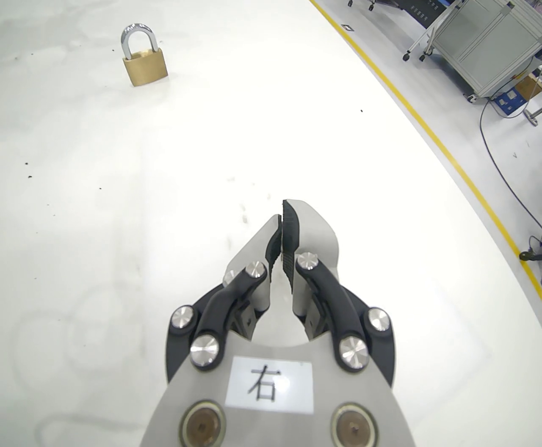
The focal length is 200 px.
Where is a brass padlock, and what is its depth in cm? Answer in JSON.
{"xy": [145, 67], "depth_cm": 22.9}
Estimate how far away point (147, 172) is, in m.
0.205
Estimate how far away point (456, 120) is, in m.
1.830
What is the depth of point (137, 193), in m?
0.195
